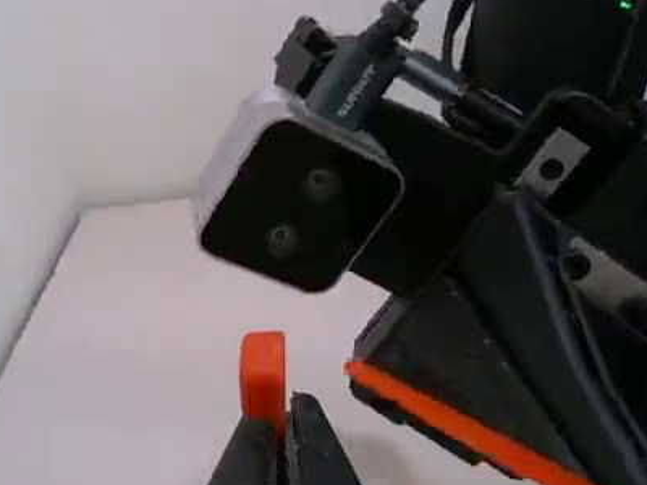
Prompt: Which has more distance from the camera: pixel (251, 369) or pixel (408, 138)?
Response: That would be pixel (408, 138).

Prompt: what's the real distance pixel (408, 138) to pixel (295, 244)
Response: 0.041m

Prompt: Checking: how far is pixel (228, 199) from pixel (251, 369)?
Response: I'd say 0.076m.

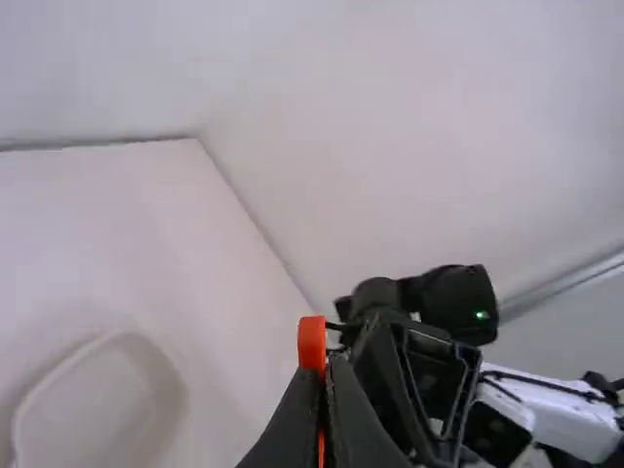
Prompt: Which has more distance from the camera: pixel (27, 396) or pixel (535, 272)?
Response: That would be pixel (535, 272).

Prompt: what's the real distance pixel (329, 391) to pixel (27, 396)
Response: 0.383m

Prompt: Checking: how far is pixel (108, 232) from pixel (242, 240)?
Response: I'd say 0.368m.

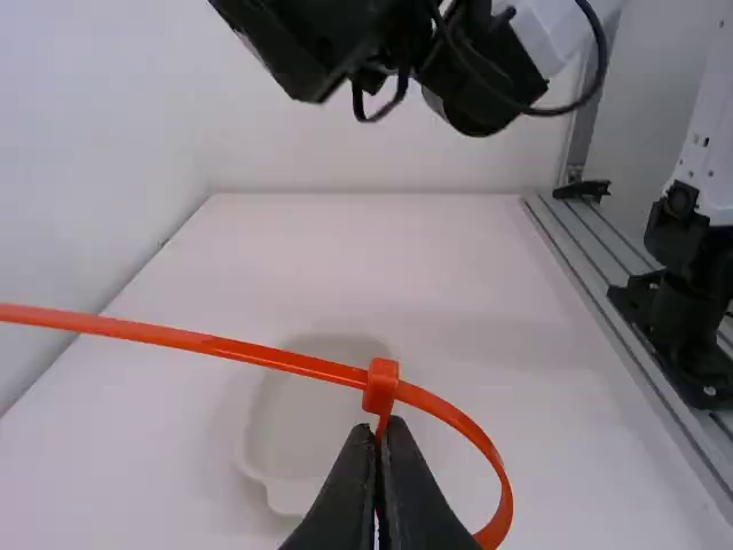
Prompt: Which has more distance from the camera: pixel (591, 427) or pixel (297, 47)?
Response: That would be pixel (591, 427).

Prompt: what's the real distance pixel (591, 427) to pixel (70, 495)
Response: 0.470m

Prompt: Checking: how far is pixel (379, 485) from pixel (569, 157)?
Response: I'd say 0.955m.

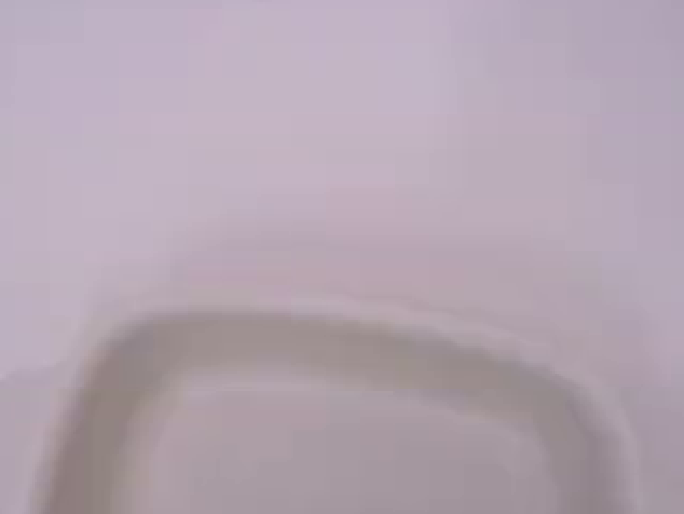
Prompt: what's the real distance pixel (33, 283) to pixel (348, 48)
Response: 0.168m

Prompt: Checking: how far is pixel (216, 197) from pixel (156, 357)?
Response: I'd say 0.080m.

